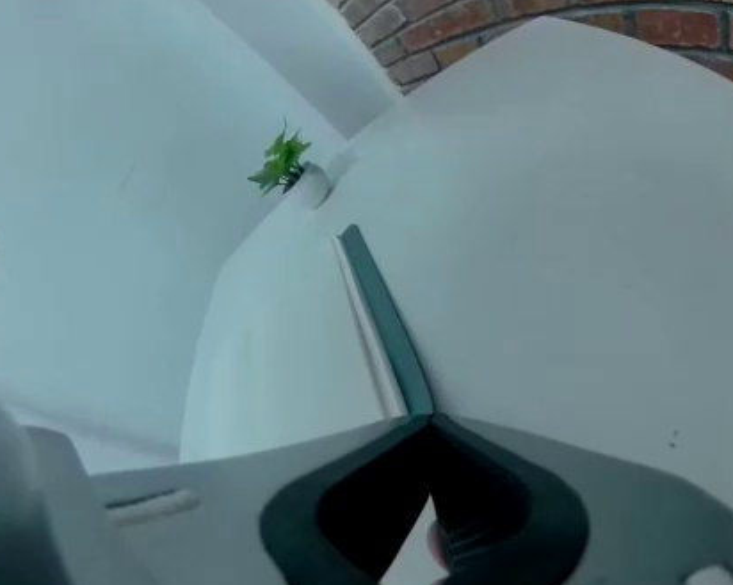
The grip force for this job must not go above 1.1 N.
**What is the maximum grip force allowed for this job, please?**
1.1 N

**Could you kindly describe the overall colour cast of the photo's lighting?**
The lighting has a cool, bluish cast.

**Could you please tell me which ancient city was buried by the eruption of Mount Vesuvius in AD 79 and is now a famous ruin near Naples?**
Pompeii

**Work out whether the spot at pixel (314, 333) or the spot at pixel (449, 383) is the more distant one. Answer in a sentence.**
Between the spot at pixel (314, 333) and the spot at pixel (449, 383), the more distant from the lens is the spot at pixel (314, 333).

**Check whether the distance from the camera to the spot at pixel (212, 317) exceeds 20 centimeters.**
Yes.

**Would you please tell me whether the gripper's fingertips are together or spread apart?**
The gripper's fingertips are together.

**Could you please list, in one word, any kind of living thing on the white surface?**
Plant

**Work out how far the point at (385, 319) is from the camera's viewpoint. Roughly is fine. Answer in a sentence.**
From the viewpoint of this photo, the point at (385, 319) is 18 centimeters away.

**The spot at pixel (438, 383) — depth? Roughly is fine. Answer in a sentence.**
In camera coordinates, the spot at pixel (438, 383) has a depth of 13 centimeters.

